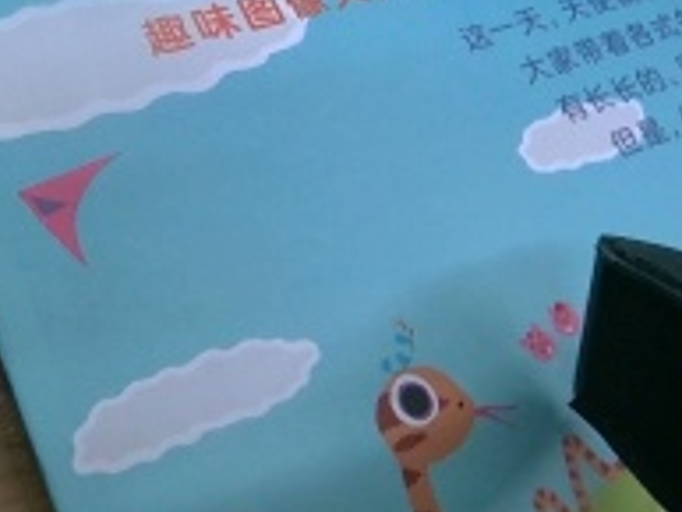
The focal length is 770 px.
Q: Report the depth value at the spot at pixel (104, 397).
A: around 90 mm
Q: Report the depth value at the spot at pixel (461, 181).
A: around 118 mm
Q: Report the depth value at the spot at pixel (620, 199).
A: around 127 mm
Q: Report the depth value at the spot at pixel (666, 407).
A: around 84 mm
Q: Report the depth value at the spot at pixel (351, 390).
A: around 101 mm
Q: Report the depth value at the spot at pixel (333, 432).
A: around 99 mm
